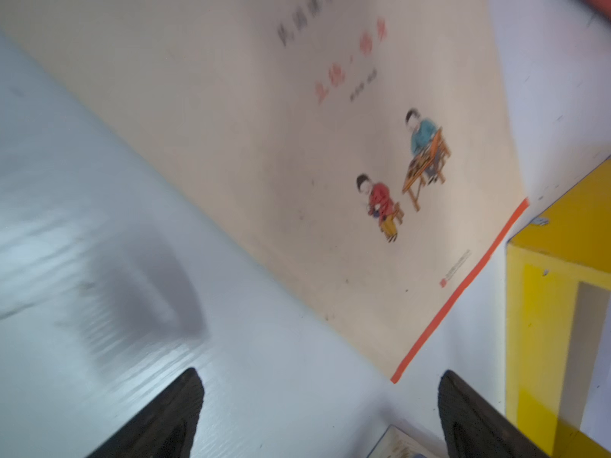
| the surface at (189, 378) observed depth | 8.8 cm |
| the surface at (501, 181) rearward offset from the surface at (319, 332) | 3.7 cm |
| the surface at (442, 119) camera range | 14.2 cm |
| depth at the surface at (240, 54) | 9.4 cm |
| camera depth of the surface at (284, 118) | 10.6 cm |
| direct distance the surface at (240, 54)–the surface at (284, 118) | 2.5 cm |
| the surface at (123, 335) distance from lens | 10.1 cm |
